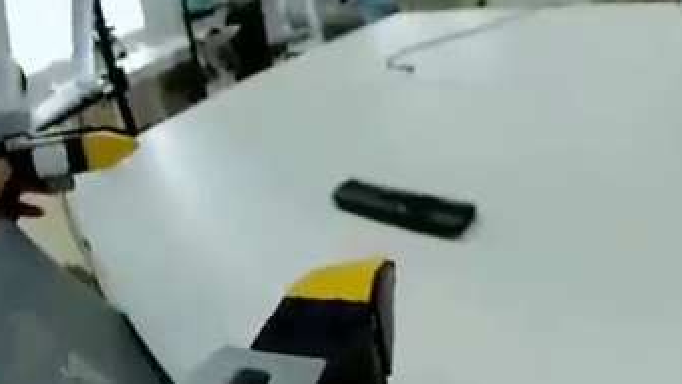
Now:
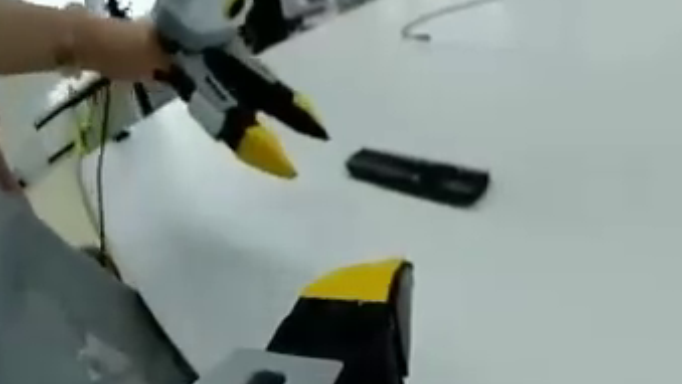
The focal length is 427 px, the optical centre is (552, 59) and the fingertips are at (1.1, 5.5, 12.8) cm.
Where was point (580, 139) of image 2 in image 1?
[565, 171]
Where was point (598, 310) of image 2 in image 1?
[586, 336]
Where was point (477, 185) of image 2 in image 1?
[464, 217]
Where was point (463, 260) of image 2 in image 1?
[451, 288]
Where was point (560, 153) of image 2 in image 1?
[545, 185]
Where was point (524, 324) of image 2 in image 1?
[513, 350]
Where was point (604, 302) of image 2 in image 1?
[592, 328]
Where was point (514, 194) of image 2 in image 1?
[500, 225]
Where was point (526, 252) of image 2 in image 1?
[513, 281]
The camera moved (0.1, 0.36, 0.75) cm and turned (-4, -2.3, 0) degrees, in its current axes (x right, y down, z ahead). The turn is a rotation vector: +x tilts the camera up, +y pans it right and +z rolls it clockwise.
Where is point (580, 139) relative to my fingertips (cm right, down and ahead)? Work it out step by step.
In image 1: (565, 171)
Lens distortion: small
Without the rotation = (565, 171) rotated by (4, 2.3, 0) degrees = (582, 140)
Disparity in x = 582 − 580 = 2 px, too small to triangulate
Estimated depth ≈ 39.3 cm
Right of the camera ≈ 2.6 cm
Down from the camera ≈ 7.6 cm
From the fingertips = (right, down, depth) − fingertips = (2.6, 7.6, 39.3) − (1.1, 5.5, 12.8) = (1.5, 2.1, 26.5) cm
Would the fingertips close on that exact spot? no
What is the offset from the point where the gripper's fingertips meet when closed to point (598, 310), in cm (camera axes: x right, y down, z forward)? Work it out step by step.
In image 1: (586, 336)
Lens distortion: too large to triangulate
Estimated depth ≈ 21.5 cm
Right of the camera ≈ 2.7 cm
Down from the camera ≈ 14.6 cm
From the fingertips = (right, down, depth) − fingertips = (2.7, 14.6, 21.5) − (1.1, 5.5, 12.8) = (1.6, 9.1, 8.7) cm
Would the fingertips close on that exact spot? no
